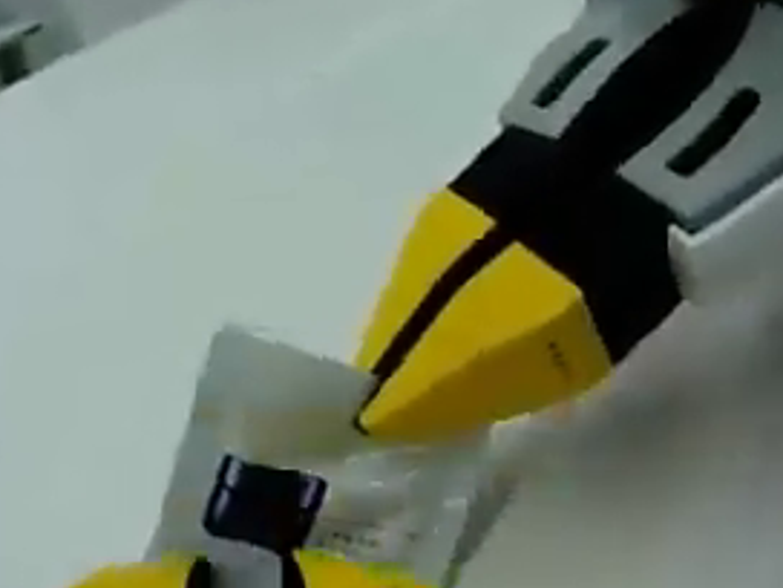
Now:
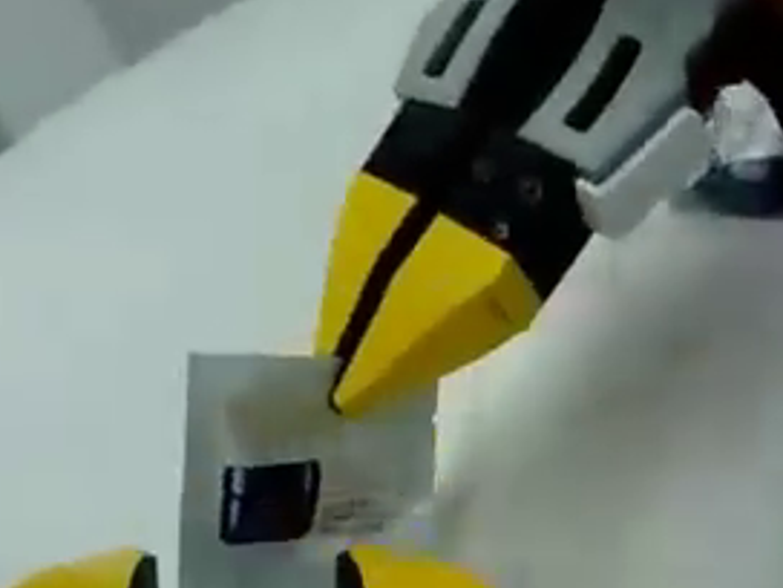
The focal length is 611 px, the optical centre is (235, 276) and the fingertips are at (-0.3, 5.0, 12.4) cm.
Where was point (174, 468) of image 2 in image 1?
[174, 444]
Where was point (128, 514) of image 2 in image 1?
[128, 490]
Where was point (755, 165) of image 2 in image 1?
out of view
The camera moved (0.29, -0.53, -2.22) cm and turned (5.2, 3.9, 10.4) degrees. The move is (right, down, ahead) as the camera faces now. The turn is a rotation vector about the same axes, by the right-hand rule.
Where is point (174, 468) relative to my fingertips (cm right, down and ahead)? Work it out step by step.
In image 1: (174, 444)
Lens distortion: too large to triangulate
Estimated depth ≈ 20.3 cm
Right of the camera ≈ -2.1 cm
Down from the camera ≈ 6.6 cm
Offset = (right, down, depth) − fingertips = (-2.1, 6.6, 20.3) − (-0.3, 5.0, 12.4) = (-1.8, 1.6, 7.9) cm
Would closing now pinch that exact spot? no
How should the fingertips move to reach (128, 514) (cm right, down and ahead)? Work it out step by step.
In image 1: (128, 490)
Lens distortion: too large to triangulate
Estimated depth ≈ 19.3 cm
Right of the camera ≈ -3.6 cm
Down from the camera ≈ 8.0 cm
Offset = (right, down, depth) − fingertips = (-3.6, 8.0, 19.3) − (-0.3, 5.0, 12.4) = (-3.3, 3.0, 6.9) cm
Would closing now pinch that exact spot? no
